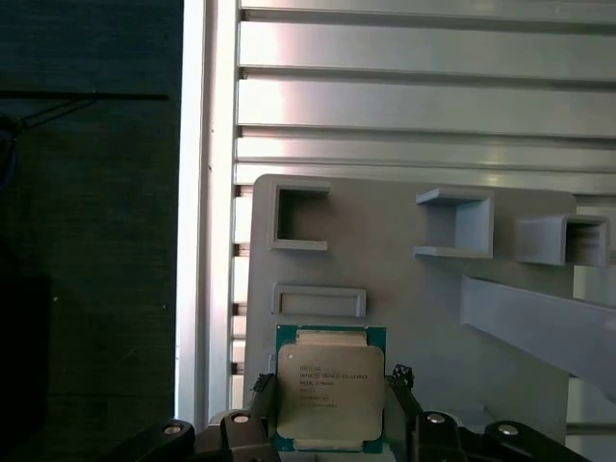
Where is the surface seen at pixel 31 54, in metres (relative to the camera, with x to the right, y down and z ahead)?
(-0.795, -0.525, 1.088)

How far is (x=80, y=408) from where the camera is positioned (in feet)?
3.523

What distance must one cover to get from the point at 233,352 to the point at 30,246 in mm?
1105

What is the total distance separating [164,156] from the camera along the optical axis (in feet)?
3.553

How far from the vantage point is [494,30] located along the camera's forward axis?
10.25 inches

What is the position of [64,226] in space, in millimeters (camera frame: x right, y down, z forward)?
(-693, -27, 1079)

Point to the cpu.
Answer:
(329,390)

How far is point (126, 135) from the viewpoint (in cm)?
108.4

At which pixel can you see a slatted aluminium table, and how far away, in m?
[404, 107], 0.258 m

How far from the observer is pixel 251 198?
0.256 m

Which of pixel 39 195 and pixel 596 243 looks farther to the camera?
pixel 39 195

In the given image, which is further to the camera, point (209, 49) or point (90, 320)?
point (90, 320)

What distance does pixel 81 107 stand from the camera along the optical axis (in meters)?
1.035

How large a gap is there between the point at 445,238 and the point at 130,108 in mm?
1089

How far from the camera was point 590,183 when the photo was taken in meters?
0.262

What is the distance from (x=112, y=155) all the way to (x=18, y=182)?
27.8 cm

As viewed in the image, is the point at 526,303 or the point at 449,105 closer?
the point at 526,303

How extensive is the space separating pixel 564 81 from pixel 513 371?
20.2 centimetres

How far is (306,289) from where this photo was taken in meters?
0.239
